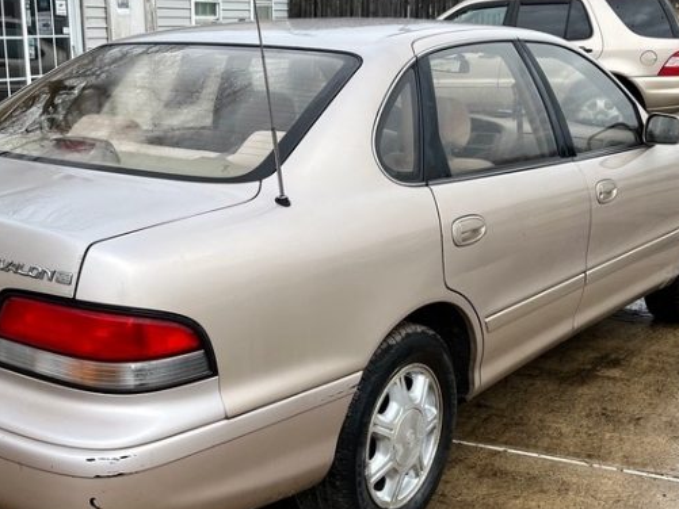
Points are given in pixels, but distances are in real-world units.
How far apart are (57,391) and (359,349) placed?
0.86 metres

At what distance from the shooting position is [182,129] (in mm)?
2863

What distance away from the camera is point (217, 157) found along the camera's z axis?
8.80 feet

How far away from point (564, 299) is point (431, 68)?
3.64 feet

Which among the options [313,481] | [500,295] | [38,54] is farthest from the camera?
[38,54]

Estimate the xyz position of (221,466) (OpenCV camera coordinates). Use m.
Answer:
(-0.28, 0.51, 2.24)

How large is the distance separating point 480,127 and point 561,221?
1.66 ft

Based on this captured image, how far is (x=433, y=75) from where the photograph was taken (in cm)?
319

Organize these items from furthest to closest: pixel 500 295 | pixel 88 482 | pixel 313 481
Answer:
1. pixel 500 295
2. pixel 313 481
3. pixel 88 482

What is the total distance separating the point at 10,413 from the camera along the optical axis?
2.14m

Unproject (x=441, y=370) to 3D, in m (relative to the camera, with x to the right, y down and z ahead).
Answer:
(0.32, 0.37, 3.03)

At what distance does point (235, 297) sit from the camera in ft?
7.32

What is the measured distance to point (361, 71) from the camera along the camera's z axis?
2.92 meters

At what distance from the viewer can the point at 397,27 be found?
11.2 ft

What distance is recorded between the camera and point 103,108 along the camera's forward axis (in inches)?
121

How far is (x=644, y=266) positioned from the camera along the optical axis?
4.41 metres

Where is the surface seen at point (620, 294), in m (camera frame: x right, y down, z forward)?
(1.21, 0.18, 4.25)

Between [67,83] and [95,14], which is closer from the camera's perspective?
[67,83]

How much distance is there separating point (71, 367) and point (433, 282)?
3.94ft

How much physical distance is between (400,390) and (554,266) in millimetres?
1012

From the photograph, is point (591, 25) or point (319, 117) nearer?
point (319, 117)

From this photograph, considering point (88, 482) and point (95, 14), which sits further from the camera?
point (95, 14)

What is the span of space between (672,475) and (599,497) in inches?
13.7
